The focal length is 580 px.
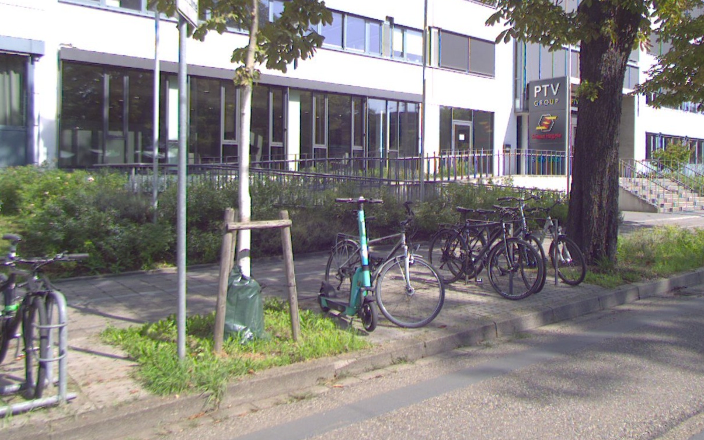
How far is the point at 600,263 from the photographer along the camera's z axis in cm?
846

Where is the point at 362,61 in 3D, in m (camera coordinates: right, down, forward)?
(0.41, -5.58, 20.85)

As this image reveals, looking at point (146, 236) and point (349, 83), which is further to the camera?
point (349, 83)

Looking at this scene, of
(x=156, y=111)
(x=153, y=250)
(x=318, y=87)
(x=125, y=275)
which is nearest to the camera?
(x=125, y=275)

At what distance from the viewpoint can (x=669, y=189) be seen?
2460cm

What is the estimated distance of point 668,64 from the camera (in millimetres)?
15636

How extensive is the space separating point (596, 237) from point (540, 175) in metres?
12.8

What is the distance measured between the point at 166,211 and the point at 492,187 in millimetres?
9395

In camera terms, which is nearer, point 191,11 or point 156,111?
point 191,11

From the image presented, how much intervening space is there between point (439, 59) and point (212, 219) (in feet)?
51.2

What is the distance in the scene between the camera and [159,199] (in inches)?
394

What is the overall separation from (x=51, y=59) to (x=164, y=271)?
9198 millimetres

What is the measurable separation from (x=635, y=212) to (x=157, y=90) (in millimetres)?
16999

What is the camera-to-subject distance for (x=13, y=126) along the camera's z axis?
43.2ft

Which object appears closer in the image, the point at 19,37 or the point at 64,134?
the point at 19,37

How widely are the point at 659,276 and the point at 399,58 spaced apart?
15469mm

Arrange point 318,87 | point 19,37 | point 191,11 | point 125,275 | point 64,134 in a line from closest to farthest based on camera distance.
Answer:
point 191,11 → point 125,275 → point 19,37 → point 64,134 → point 318,87

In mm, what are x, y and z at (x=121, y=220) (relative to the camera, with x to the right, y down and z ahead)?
(-3628, -1, 9351)

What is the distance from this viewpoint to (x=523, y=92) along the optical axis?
25.9m

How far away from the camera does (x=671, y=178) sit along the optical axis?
26.4m

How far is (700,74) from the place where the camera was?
1299 centimetres

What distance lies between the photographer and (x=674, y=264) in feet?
29.4

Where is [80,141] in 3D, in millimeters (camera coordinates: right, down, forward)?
(-7482, -2111, 16312)
